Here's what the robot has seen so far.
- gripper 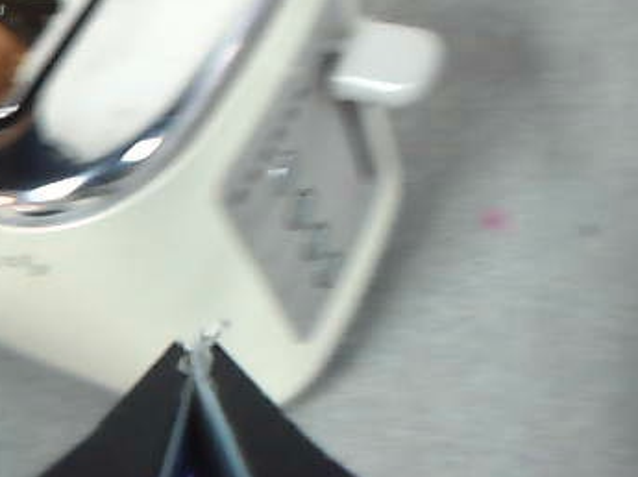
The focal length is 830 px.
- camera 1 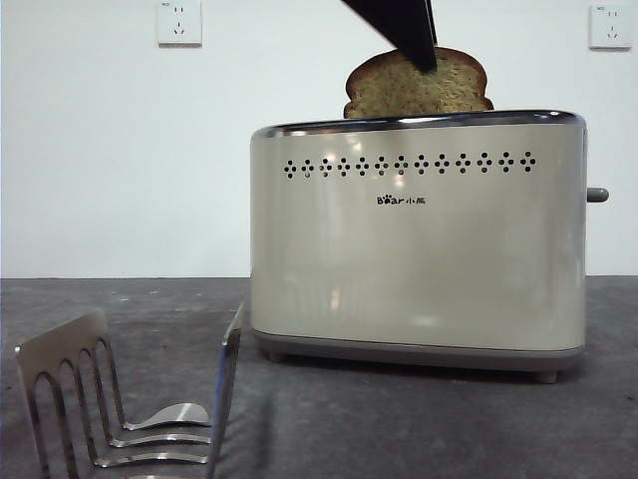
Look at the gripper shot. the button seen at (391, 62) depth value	25 cm
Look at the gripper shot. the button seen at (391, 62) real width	3 cm
